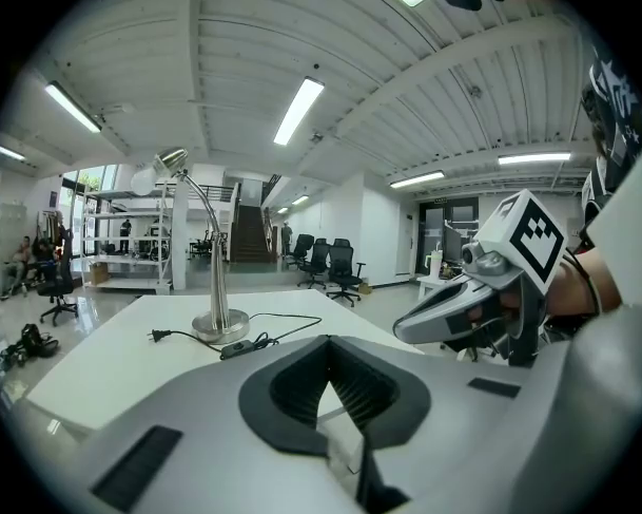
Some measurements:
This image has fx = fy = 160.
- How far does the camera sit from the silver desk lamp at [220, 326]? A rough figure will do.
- The silver desk lamp at [220, 326] sits about 33 centimeters away.
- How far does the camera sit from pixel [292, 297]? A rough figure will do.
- Pixel [292, 297] sits about 67 centimeters away.
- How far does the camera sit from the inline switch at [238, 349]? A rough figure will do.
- The inline switch at [238, 349] sits about 25 centimeters away.
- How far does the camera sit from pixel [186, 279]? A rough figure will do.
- Pixel [186, 279] sits about 284 centimeters away.
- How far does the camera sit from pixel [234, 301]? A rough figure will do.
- Pixel [234, 301] sits about 56 centimeters away.
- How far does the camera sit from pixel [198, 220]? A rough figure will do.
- Pixel [198, 220] sits about 418 centimeters away.
